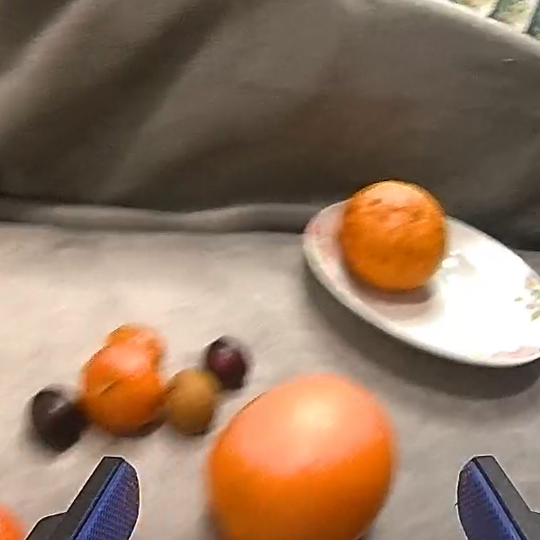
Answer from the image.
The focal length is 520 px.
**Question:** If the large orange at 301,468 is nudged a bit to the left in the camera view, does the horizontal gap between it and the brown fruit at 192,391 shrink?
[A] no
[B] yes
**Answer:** [B] yes

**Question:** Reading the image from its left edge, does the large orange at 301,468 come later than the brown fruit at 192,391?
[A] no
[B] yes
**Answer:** [B] yes

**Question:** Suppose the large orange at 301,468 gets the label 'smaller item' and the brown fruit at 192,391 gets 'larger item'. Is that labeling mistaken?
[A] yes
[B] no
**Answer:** [A] yes

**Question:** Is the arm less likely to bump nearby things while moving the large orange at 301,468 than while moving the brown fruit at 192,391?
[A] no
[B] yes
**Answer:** [A] no

